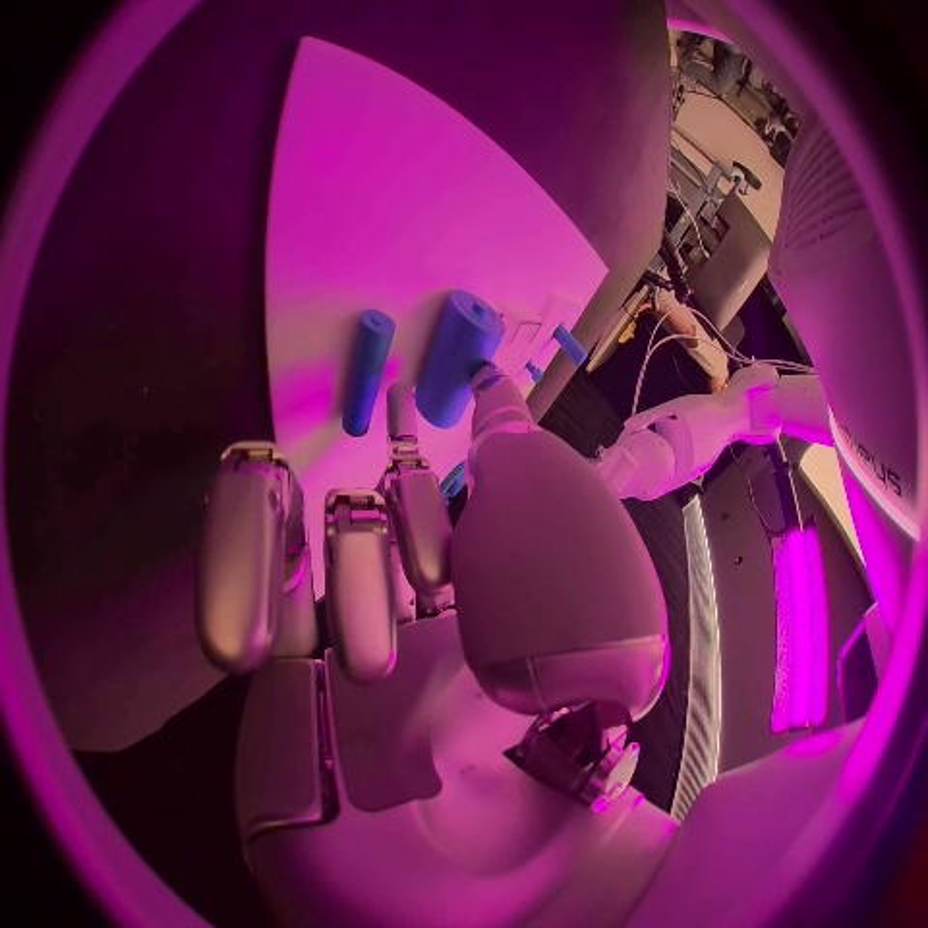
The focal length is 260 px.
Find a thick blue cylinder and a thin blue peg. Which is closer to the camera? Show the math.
Thick blue cylinder: at (459, 354), depth: about 12.7 cm
Thin blue peg: at (364, 368), depth: about 9.7 cm
Compare the depths: 9.7 < 12.7
Closer to the camera: thin blue peg
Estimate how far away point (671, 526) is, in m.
2.199
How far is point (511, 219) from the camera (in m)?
0.113
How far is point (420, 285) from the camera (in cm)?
10.6
